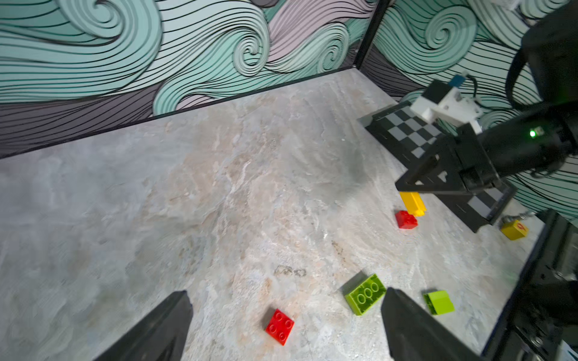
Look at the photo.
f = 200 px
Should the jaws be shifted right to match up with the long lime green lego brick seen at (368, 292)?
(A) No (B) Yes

(B) Yes

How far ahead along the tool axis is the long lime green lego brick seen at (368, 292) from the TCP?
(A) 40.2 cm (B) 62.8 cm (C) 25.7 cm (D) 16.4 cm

(D) 16.4 cm

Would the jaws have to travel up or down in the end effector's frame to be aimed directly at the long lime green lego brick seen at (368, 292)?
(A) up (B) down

(B) down

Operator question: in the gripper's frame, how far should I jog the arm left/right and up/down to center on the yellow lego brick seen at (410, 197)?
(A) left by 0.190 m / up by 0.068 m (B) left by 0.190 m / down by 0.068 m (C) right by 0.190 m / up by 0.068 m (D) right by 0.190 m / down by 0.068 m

(D) right by 0.190 m / down by 0.068 m

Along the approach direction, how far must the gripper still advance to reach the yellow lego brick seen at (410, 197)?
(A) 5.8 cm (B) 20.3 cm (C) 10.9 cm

(B) 20.3 cm

